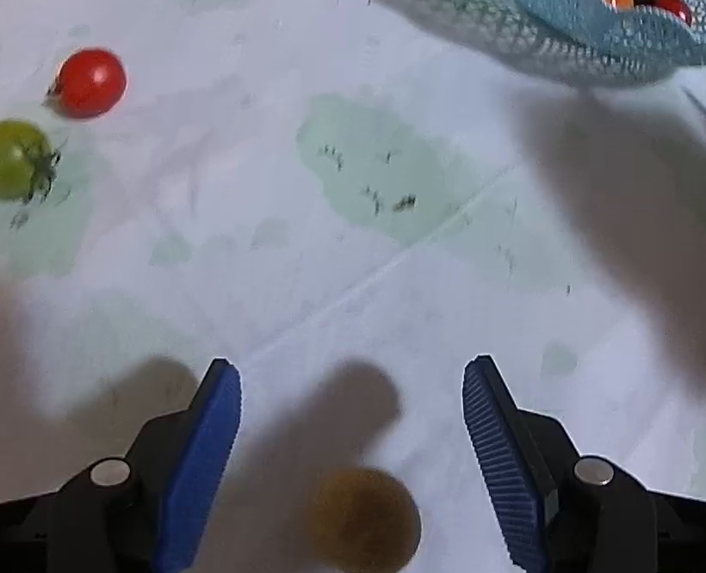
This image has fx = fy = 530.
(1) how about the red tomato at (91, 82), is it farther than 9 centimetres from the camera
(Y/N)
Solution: Y
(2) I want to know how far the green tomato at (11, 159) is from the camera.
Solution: 14.5 centimetres
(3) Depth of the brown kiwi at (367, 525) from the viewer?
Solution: 12.9 centimetres
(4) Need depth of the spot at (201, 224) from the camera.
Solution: 16.6 centimetres
